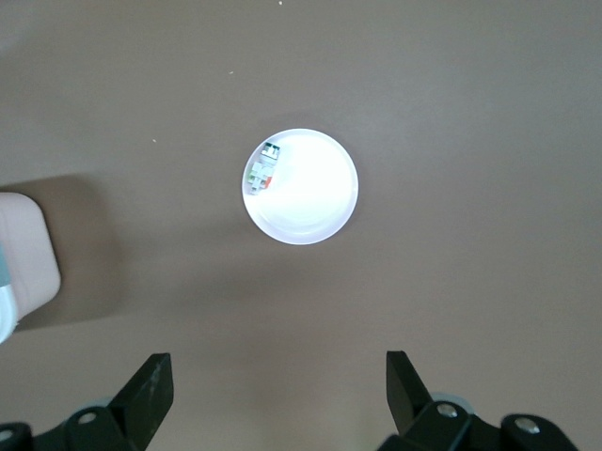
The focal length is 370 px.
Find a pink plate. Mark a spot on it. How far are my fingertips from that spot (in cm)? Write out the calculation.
Where the fingertips would meet: pixel (279, 359), depth: about 16.4 cm
Pink plate: pixel (310, 202), depth: about 59.8 cm
Ahead = object depth - fingertip depth = 59.8 - 16.4 = 43.4 cm
Right of the fingertips: about 2.3 cm
Down from the fingertips: about -10.0 cm
Straight-line distance = sqrt(ahead^2 + right^2 + down^2) = sqrt(43.4^2 + 2.3^2 + (-10.0)^2) = 44.6 cm
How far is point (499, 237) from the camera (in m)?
0.595
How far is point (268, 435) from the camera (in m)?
0.670
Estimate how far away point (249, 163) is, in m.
0.572
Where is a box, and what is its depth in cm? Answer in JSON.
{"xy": [24, 263], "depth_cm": 54.8}
